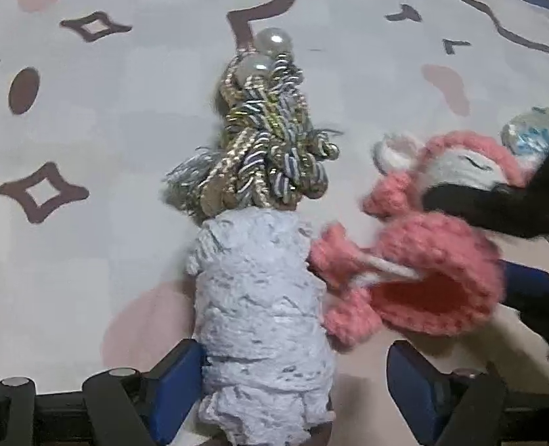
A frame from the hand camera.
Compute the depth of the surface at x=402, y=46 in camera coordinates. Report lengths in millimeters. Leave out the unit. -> 306
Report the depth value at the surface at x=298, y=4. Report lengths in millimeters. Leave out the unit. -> 287
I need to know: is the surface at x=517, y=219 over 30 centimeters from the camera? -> No
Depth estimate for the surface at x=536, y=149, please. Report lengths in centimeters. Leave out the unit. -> 28.2
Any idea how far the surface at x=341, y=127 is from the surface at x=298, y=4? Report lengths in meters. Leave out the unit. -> 0.097
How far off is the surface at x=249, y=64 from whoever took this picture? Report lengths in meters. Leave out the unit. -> 0.216
